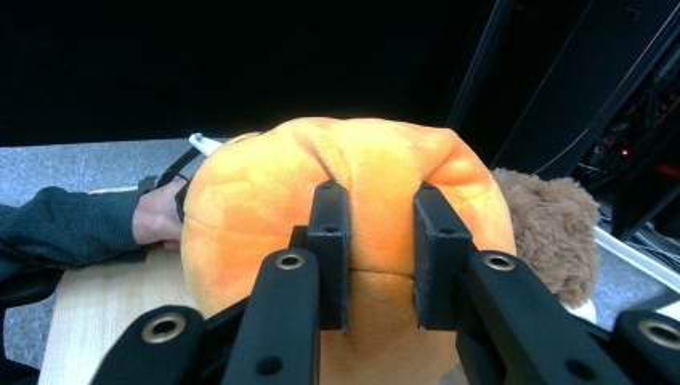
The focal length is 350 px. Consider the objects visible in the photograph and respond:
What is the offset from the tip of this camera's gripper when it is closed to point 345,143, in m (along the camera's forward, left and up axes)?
(0.003, 0.007, 0.022)

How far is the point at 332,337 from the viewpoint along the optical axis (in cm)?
9.9

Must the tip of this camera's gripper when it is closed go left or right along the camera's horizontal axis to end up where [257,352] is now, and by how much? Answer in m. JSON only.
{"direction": "left", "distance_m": 0.020}

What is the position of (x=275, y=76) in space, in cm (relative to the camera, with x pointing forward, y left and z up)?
(130.8, 24.2, 43.4)

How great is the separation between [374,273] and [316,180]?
0.035m

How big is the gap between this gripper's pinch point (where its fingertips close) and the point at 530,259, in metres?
0.139

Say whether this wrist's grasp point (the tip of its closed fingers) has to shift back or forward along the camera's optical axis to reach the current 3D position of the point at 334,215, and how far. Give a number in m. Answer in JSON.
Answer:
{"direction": "back", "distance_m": 0.029}

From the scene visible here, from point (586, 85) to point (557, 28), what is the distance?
0.220m

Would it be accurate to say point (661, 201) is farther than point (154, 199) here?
Yes

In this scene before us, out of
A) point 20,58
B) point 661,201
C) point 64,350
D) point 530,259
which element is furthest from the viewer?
point 661,201

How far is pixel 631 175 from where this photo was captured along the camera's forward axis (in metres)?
1.655

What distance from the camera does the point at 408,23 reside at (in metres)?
1.309

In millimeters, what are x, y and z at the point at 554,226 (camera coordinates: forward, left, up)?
(210, -130, -21)

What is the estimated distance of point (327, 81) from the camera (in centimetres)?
138.5

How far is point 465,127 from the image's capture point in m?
1.552

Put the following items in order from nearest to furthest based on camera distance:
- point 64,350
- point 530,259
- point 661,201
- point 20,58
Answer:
point 530,259, point 64,350, point 20,58, point 661,201

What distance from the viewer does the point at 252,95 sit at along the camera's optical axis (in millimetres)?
1332

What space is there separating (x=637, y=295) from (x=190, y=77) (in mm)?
1899

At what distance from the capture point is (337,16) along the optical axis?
1.220 m

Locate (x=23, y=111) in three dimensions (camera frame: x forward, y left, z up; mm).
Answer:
(1126, 1028, 261)

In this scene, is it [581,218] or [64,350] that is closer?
[581,218]

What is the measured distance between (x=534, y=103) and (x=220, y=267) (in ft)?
4.786

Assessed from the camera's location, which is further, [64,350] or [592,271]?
[64,350]

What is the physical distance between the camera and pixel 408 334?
0.102m

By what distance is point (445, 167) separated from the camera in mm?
122

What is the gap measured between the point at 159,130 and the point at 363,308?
4.700 feet

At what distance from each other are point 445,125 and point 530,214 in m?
1.384
